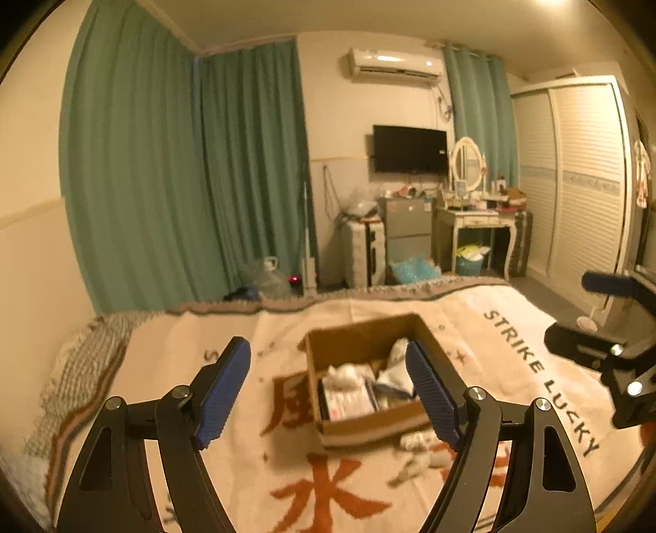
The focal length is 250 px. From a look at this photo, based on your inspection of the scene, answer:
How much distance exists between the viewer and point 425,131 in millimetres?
1827

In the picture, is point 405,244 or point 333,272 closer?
point 405,244

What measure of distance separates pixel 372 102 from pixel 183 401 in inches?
92.09

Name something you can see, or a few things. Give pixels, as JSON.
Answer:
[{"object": "cardboard box", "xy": [369, 369]}]

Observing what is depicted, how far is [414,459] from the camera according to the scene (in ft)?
0.911

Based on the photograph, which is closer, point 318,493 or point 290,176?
point 318,493

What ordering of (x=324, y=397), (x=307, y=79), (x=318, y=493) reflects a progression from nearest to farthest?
(x=318, y=493) → (x=324, y=397) → (x=307, y=79)

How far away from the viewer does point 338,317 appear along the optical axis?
61.7 cm

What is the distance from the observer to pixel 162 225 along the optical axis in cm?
119.6

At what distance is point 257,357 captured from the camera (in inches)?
19.87

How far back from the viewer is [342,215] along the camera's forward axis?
2091 millimetres

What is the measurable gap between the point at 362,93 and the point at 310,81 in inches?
18.23

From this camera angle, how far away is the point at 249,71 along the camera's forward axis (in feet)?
5.298

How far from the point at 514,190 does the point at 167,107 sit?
9.527 ft

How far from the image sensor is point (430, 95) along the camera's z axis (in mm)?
1753

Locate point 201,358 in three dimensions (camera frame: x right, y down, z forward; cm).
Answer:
(-28.2, 18.8, 50.8)

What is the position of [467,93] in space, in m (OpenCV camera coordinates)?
(1.360, -1.752, 1.670)

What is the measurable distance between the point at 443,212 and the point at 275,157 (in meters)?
1.502
